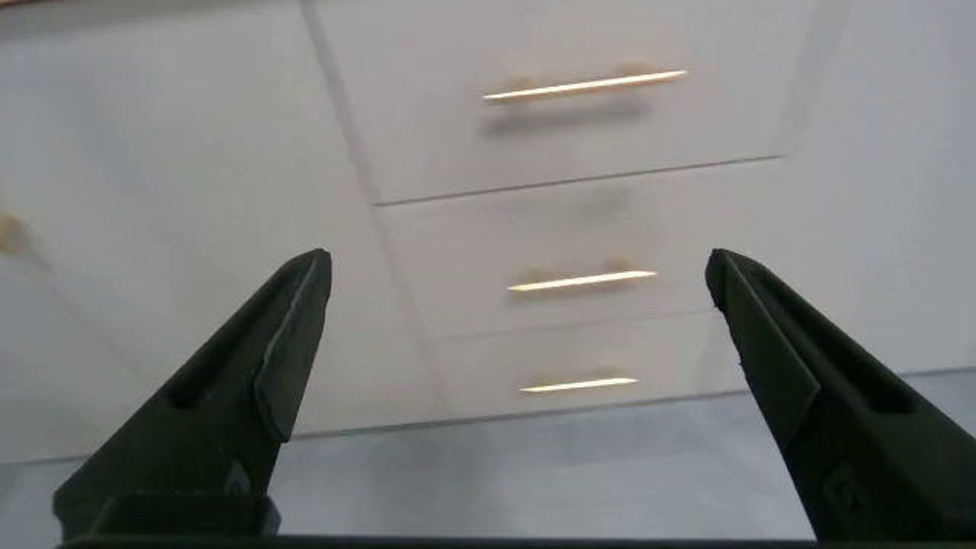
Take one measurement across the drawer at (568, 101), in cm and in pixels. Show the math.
Real size ~ 37.1 cm
Opposite edges: (348, 101), (787, 101)
Size in pixels = 787 - 348 = 439 px
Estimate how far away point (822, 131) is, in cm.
44.7
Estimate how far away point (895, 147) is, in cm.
46.1
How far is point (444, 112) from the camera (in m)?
0.419
